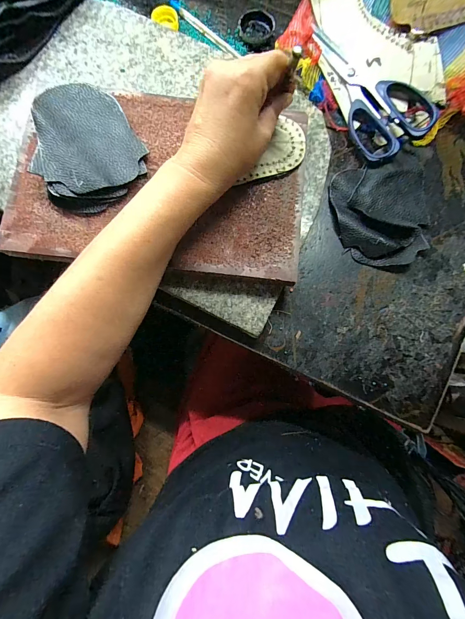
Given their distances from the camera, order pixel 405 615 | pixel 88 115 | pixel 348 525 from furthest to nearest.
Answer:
pixel 88 115 → pixel 348 525 → pixel 405 615

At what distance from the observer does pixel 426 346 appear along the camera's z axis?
311 millimetres

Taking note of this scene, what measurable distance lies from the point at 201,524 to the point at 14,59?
488mm

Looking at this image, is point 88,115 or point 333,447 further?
point 333,447

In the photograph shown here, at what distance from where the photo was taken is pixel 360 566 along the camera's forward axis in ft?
0.63

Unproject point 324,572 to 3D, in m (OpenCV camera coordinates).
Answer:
(0.060, 0.171, 0.195)

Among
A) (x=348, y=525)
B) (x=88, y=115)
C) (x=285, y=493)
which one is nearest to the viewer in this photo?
(x=348, y=525)

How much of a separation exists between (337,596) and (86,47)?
54.4cm

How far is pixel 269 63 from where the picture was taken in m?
0.22

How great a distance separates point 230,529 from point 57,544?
4.40 inches

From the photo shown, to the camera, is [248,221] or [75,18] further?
[75,18]

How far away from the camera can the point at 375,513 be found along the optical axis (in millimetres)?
227

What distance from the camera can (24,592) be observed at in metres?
0.14

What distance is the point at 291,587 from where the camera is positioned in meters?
0.19

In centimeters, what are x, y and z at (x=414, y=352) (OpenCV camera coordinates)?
(18.8, 4.4, 31.0)

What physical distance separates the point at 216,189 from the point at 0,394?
211 mm

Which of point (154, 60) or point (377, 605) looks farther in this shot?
point (154, 60)

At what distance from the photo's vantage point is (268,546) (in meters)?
0.21

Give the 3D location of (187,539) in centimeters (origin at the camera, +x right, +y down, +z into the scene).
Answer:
(-3.0, 15.1, 19.6)

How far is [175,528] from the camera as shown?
0.677 ft

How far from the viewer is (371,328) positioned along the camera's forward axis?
0.31m

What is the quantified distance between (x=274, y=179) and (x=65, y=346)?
0.778 feet

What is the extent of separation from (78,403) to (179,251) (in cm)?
15.3
